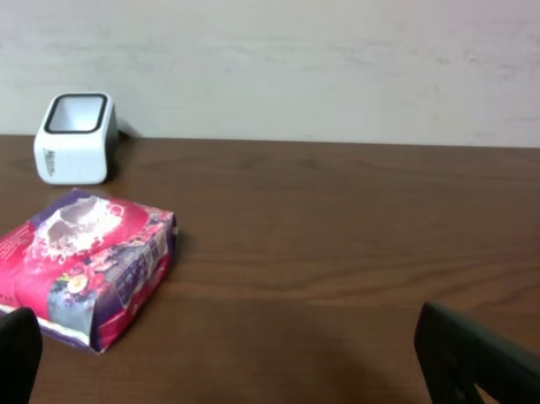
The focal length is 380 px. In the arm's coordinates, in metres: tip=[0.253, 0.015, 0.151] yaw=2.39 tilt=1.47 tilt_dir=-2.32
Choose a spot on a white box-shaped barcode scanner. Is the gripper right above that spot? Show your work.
White box-shaped barcode scanner: at (76, 139)
Spot straight below the gripper: below the picture
Offset right in the picture ≈ -0.182 m
Offset up in the picture ≈ 0.361 m
Picture right, in the arm's axes = (cos(yaw), sin(yaw)) = (cos(2.39), sin(2.39)) = (-0.731, 0.683)
Picture up, in the arm's axes = (-sin(yaw), cos(yaw)) = (-0.683, -0.731)
Move = offset right × picture right + offset up × picture up = -0.182 × (-0.731, 0.683) + 0.361 × (-0.683, -0.731) = (-0.114, -0.388) m
Goal = tip + move = (0.253, 0.015) + (-0.114, -0.388) = (0.139, -0.373) m
Length of the move = √((-0.114)² + (-0.388)²) = 0.404 m
Lined up (within 0.02 m)? 0.404 ≥ 0.02, so no
